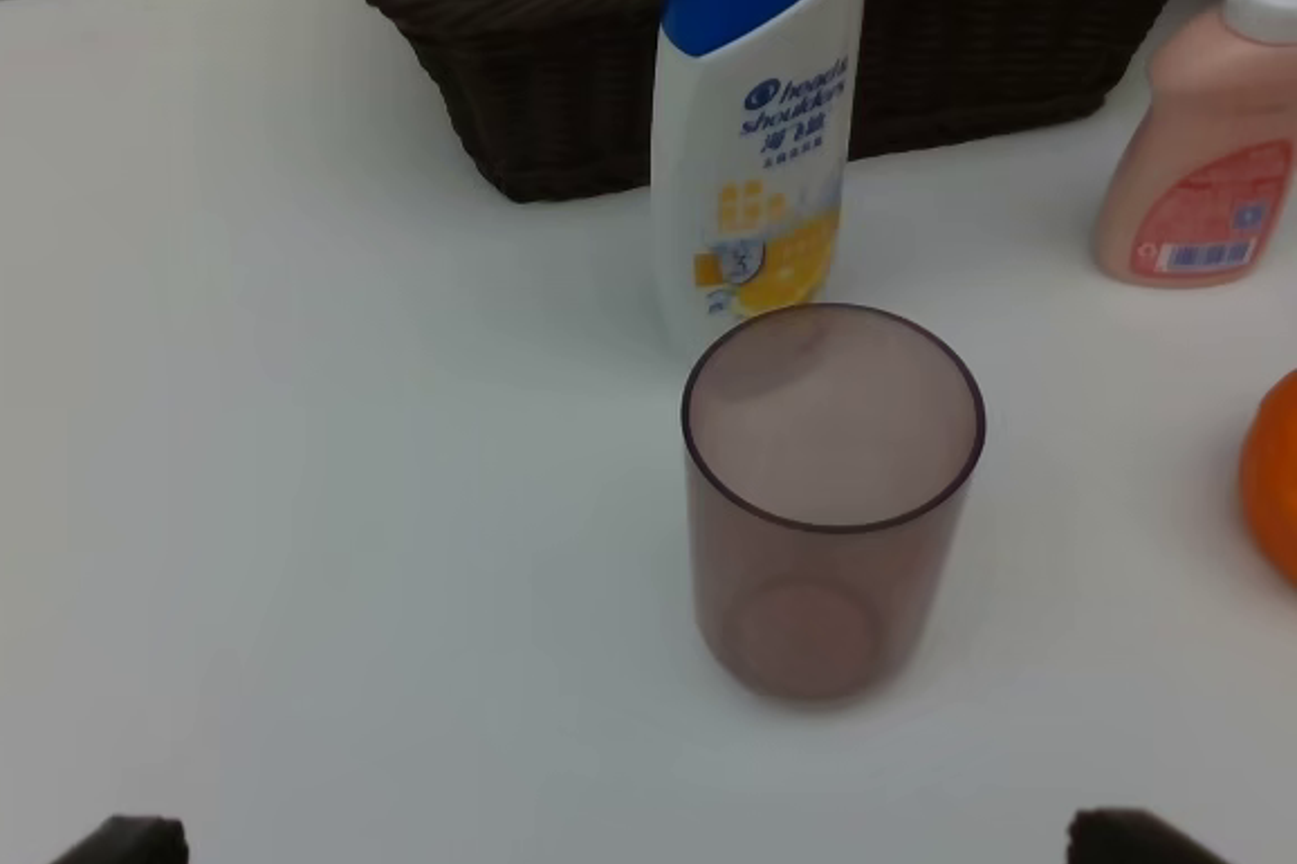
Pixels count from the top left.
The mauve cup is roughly 2.7 inches across.
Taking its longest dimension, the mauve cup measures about 4.3 inches.
